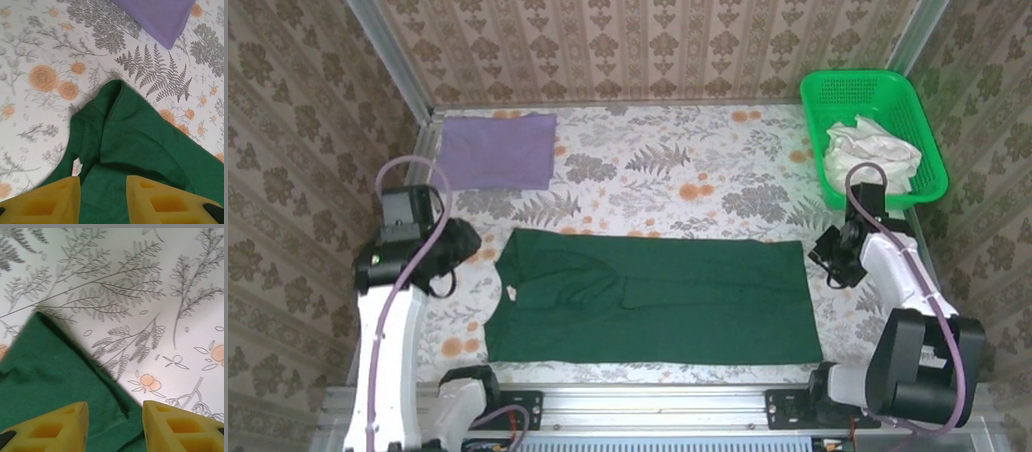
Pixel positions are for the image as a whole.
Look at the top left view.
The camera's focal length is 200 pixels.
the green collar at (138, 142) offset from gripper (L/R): right 0.060 metres
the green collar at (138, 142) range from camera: 0.316 metres
